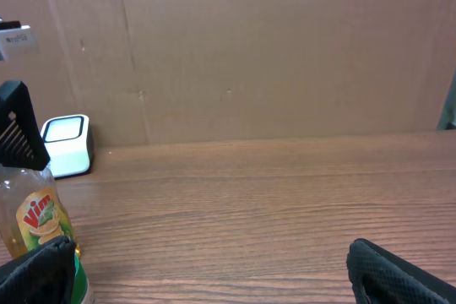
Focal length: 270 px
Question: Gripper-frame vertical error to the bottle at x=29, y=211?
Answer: down 8.5 centimeters

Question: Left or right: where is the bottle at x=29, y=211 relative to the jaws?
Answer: left

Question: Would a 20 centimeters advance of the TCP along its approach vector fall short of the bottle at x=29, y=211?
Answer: no

